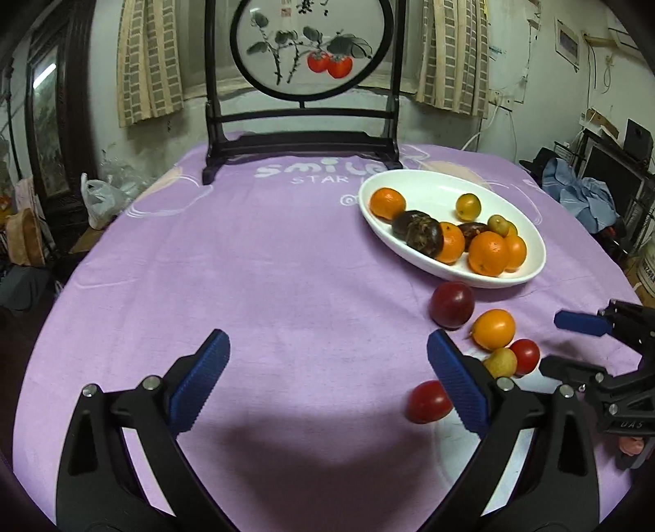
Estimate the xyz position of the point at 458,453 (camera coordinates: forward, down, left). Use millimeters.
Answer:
(111, 127, -86)

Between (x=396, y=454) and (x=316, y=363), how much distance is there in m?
0.085

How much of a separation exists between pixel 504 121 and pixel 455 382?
4.645 ft

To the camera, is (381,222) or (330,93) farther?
(330,93)

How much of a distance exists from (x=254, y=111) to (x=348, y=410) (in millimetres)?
473

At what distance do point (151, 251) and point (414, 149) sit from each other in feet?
1.825

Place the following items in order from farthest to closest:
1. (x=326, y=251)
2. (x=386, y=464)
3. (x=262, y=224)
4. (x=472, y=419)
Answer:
1. (x=262, y=224)
2. (x=326, y=251)
3. (x=386, y=464)
4. (x=472, y=419)

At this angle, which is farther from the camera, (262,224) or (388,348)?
(262,224)

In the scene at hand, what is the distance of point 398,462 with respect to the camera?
11.2 cm

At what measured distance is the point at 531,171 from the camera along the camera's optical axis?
2.910 feet

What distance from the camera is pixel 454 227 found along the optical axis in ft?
0.754

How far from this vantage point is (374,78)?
33.26 inches

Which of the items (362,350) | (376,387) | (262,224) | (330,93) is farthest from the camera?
(330,93)

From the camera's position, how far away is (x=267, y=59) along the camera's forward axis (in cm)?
34.3

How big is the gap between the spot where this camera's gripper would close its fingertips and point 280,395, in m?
0.065

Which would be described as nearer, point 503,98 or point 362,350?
point 362,350

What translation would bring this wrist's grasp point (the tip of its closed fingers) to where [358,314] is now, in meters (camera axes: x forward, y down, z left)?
(0.069, 0.009, -0.026)

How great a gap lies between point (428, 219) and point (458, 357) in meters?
0.161

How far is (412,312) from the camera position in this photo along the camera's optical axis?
0.663 feet

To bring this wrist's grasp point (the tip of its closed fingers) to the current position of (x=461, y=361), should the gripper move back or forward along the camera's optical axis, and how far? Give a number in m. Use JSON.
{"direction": "back", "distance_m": 0.049}

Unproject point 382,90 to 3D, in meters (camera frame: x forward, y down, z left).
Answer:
(0.874, -0.715, -0.231)

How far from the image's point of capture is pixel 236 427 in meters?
0.126

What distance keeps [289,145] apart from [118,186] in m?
1.133

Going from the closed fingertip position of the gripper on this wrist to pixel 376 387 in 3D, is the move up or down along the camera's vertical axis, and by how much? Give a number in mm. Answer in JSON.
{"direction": "down", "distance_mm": 52}

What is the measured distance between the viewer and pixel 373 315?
0.654 ft

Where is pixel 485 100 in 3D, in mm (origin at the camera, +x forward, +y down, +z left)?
(732, -661, -653)

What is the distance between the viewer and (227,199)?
13.01 inches
